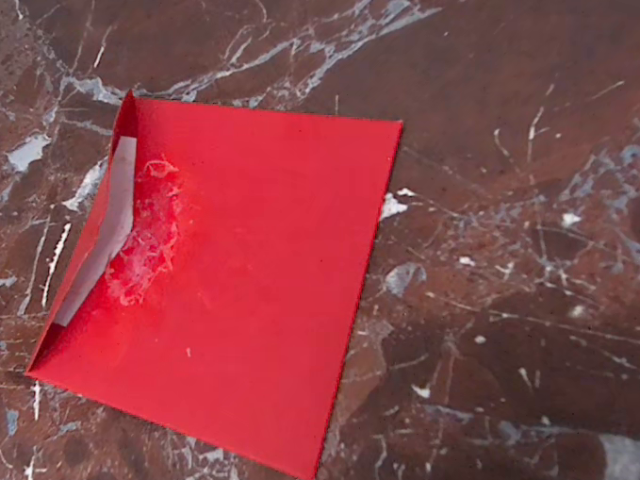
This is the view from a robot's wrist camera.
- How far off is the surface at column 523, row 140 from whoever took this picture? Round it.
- About 21 centimeters.
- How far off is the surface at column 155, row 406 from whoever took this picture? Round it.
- About 20 centimeters.
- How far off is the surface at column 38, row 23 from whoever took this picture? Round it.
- About 29 centimeters.
